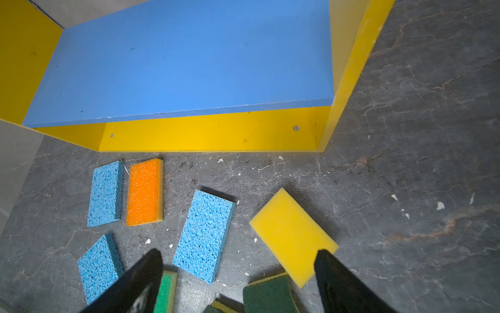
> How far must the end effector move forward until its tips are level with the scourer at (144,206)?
approximately 19.6 cm
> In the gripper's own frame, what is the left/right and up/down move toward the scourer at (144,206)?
left by 17.4 cm, then down by 14.1 cm
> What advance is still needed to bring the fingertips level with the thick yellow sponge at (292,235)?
approximately 10.4 cm
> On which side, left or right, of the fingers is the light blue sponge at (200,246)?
left
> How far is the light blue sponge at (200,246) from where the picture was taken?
approximately 28.6 cm
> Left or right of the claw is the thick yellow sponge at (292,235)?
right
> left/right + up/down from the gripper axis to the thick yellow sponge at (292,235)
right by 7.5 cm, then down by 10.8 cm
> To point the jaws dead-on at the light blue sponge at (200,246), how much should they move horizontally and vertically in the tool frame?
left by 6.0 cm, then down by 16.3 cm
